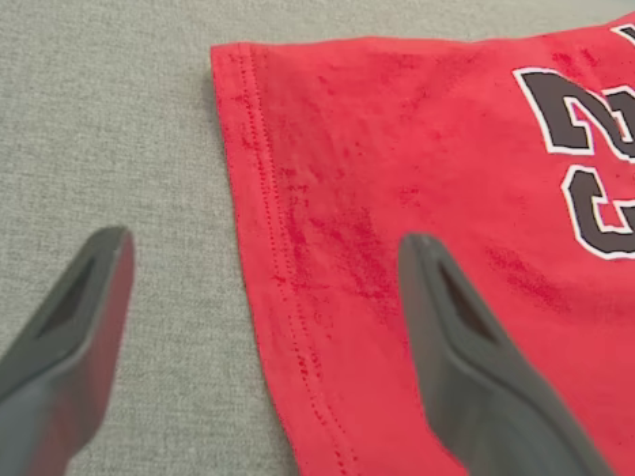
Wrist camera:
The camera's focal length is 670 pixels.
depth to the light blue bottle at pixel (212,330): Not found.
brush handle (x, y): Not in frame.
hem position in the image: (273,294)
